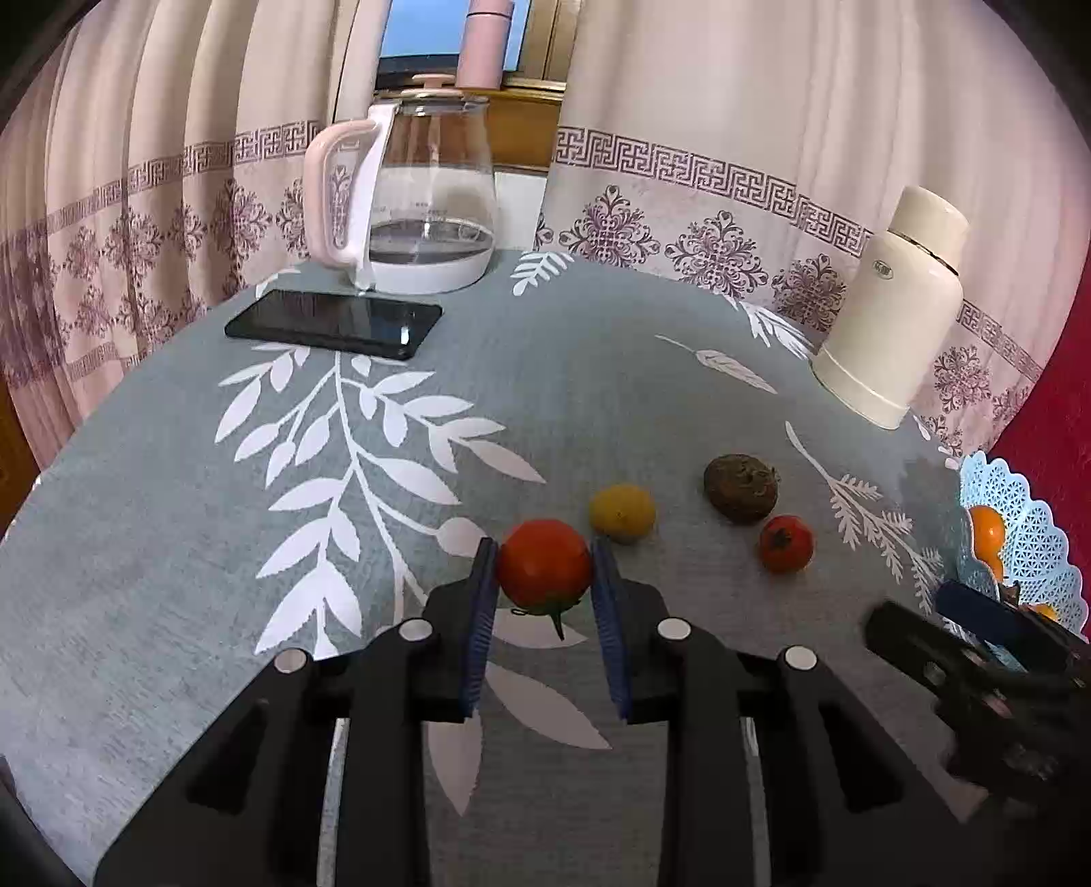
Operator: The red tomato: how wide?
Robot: 2.7 cm.
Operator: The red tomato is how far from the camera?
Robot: 11.0 cm.
